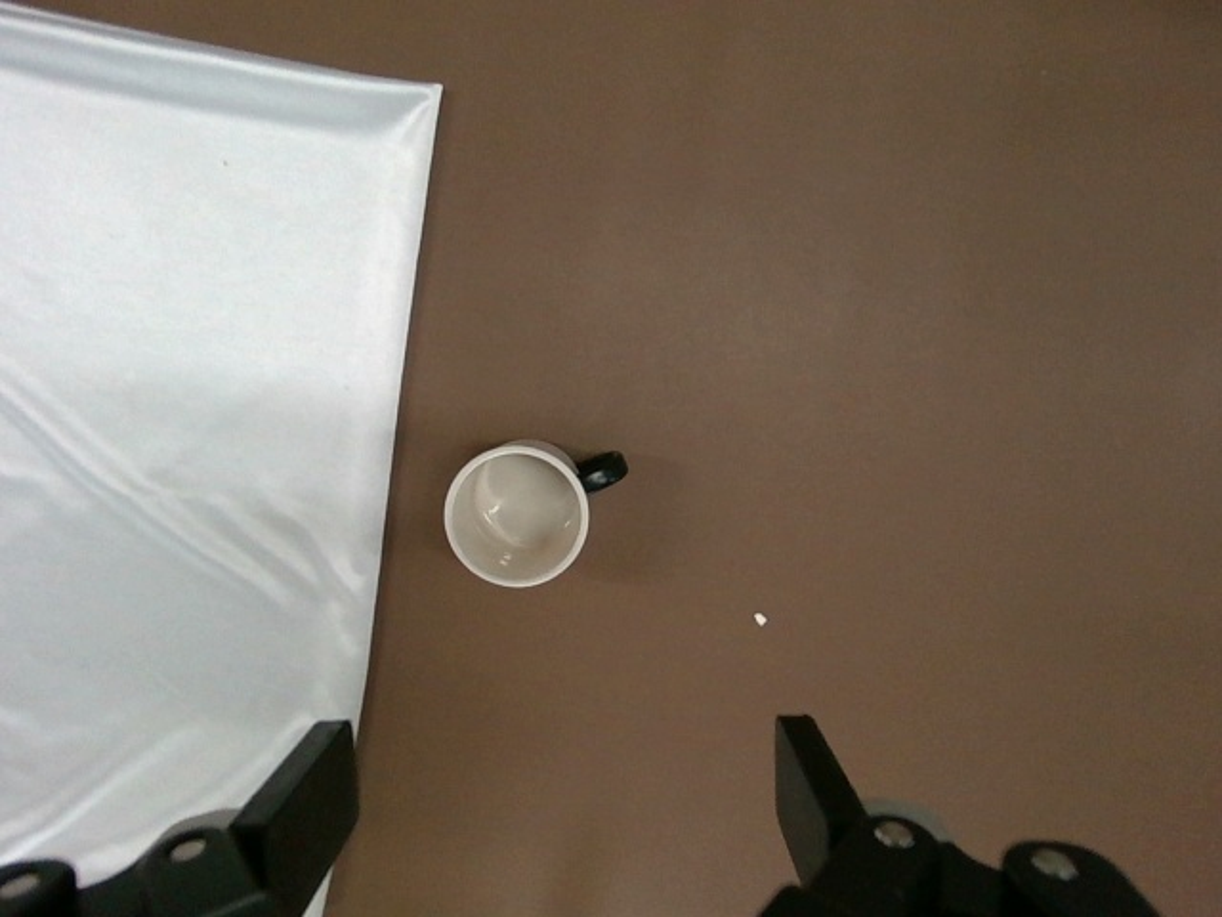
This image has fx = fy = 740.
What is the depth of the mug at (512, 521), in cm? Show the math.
Real span ≈ 10.2 cm
Edge pixels: (481, 575), (556, 448)
Span in the image = √((556 - 481)² + (575 - 448)²) = 147 px
Distance = focal length · real span / span in the image = 740 · 10.2 / 147 = 51.3 cm
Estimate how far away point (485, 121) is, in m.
0.535
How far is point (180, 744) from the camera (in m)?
0.593
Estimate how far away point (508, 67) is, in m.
0.531
